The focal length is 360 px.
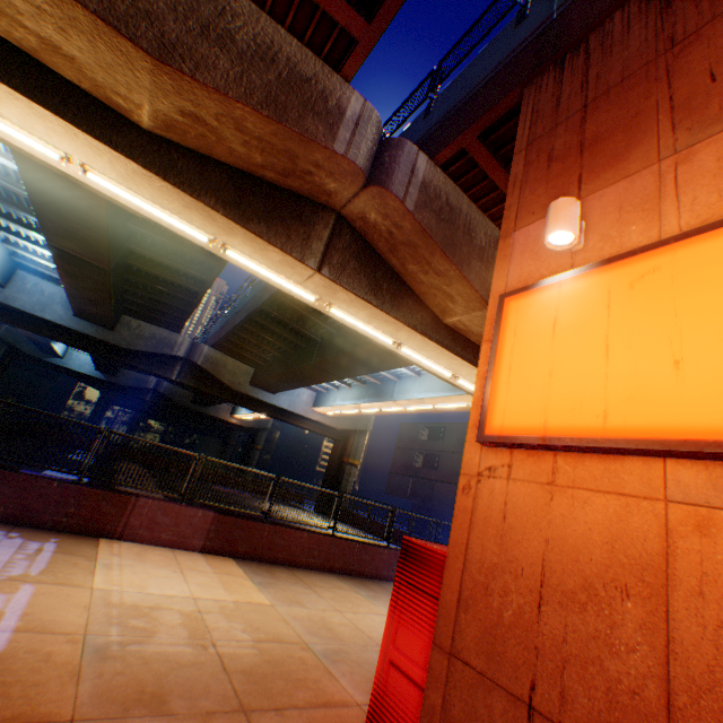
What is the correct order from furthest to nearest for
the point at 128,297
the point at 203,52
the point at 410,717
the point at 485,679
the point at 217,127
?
the point at 128,297 → the point at 217,127 → the point at 203,52 → the point at 410,717 → the point at 485,679

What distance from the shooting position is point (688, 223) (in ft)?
9.50

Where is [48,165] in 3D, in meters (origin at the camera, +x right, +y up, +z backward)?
(-6.47, 4.05, -7.46)

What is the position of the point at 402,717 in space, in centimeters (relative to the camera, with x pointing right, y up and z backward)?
(38, -329, -334)

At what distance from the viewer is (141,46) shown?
468 centimetres

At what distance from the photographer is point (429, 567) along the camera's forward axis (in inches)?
148

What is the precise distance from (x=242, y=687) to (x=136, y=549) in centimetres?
509

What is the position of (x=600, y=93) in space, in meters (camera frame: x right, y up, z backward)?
(2.84, 3.19, -4.29)

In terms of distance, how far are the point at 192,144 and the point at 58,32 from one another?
1.89 meters

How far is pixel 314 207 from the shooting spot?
24.7ft

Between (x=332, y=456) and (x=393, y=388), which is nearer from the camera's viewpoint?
(x=393, y=388)

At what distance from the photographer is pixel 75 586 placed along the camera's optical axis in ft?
17.5

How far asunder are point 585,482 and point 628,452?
402mm

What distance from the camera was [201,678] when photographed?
159 inches

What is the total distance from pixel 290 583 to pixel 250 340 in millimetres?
15848

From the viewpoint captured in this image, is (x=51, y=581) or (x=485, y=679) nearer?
(x=485, y=679)

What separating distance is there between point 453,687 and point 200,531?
7.91 metres

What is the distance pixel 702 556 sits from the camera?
210 cm

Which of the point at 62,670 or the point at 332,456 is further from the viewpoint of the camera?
the point at 332,456

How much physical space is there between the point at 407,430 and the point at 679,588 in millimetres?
41750

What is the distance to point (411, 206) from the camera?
23.2ft

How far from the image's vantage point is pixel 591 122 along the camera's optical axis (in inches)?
166

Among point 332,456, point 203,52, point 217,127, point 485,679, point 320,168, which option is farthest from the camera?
point 332,456
